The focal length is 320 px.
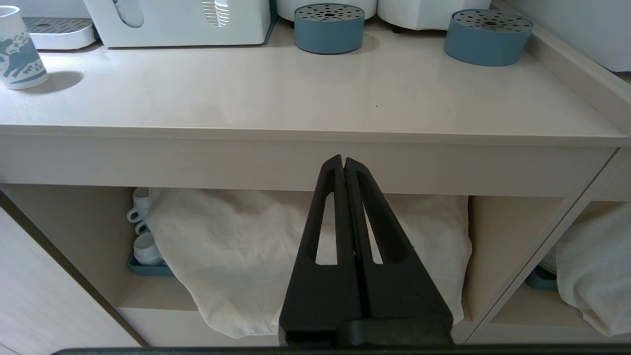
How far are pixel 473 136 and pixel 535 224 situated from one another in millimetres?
240

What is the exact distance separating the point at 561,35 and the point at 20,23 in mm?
786

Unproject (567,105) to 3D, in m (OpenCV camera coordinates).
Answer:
(0.309, -0.091, 0.394)

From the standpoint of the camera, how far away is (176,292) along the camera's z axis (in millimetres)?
740

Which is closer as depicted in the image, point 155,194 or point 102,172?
point 102,172

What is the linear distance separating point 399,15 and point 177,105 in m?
0.415

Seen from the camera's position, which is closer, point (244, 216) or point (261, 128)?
point (261, 128)

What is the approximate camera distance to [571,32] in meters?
0.499

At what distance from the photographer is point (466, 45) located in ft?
1.587

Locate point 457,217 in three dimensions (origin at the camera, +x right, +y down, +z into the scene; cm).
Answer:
(29.2, 7.9, 66.4)

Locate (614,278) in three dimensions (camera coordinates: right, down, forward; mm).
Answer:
(618, 205, 661)

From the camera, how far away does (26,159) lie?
1.365 ft

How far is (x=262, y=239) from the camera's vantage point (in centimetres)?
66.8

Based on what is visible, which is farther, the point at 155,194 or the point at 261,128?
the point at 155,194

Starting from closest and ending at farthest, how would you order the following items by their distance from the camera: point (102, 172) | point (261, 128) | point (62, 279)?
point (261, 128) → point (102, 172) → point (62, 279)

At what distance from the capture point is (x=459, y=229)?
66.4 cm

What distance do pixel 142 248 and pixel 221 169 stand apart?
463 mm

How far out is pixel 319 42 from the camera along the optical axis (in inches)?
20.10

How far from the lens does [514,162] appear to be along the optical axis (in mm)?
379

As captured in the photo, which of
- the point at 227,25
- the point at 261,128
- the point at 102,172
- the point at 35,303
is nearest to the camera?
the point at 261,128

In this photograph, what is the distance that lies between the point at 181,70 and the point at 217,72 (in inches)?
2.29

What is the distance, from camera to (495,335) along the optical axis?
0.717 metres

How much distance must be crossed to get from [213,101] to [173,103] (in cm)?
5.1
